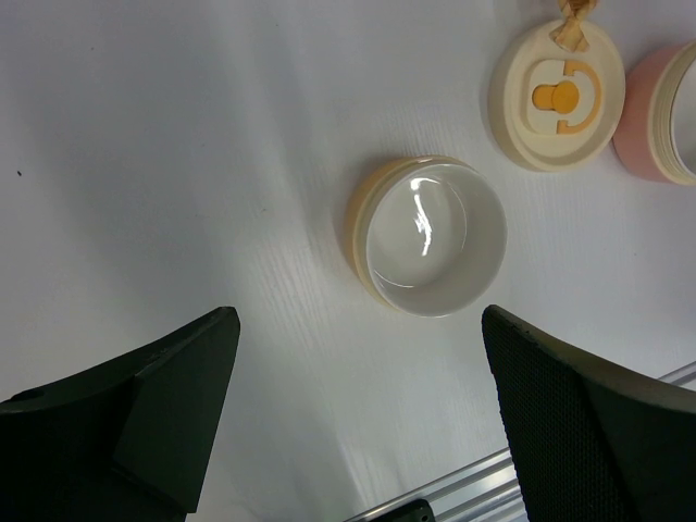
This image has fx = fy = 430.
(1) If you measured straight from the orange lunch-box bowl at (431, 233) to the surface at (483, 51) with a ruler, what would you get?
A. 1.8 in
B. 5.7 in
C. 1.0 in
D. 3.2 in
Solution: B
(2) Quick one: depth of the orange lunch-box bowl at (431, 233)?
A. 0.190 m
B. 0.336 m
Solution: B
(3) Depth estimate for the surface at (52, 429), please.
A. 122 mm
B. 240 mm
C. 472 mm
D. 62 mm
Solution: D
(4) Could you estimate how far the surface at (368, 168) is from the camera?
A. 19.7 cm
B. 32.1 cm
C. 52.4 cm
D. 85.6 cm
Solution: B
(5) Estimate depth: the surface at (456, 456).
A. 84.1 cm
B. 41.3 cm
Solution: B
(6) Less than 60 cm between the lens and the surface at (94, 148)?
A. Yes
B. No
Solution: A
